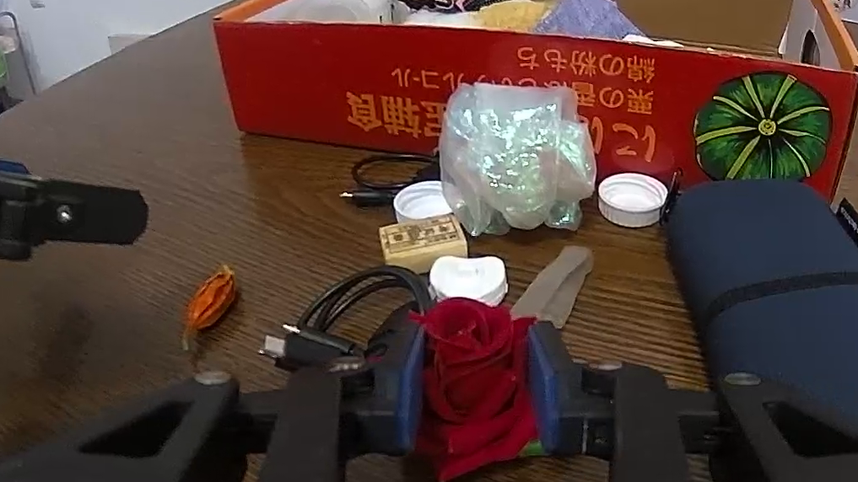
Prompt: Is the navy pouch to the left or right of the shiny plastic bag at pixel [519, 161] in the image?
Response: right

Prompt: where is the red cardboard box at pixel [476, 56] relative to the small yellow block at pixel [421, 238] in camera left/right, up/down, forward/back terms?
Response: 21 millimeters to the right, 77 millimeters up, 33 millimeters forward

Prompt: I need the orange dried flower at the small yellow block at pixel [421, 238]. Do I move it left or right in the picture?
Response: right

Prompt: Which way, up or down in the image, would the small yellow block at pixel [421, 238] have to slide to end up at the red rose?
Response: down

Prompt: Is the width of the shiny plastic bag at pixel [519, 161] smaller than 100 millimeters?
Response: yes

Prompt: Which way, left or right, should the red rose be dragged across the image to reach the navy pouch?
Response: right

